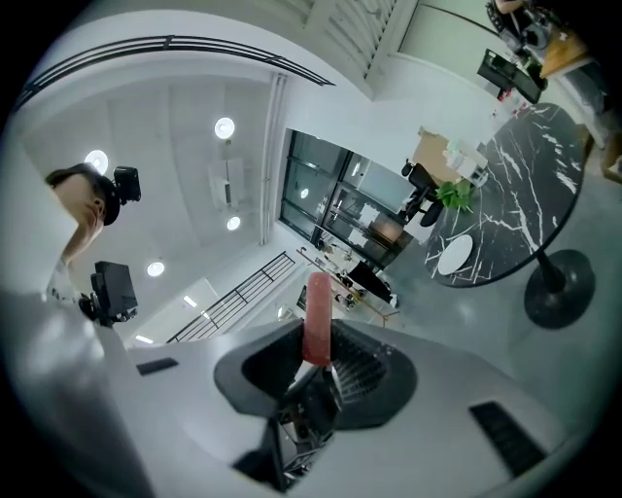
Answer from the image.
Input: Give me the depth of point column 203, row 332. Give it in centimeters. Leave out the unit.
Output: 391.1
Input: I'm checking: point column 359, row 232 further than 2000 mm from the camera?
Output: Yes
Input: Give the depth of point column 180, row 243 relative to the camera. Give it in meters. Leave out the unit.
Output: 4.080
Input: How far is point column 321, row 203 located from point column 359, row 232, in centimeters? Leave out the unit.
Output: 149.8
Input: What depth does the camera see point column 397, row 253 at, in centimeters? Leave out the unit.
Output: 390.5
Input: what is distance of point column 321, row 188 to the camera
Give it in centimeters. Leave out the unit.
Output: 438.3
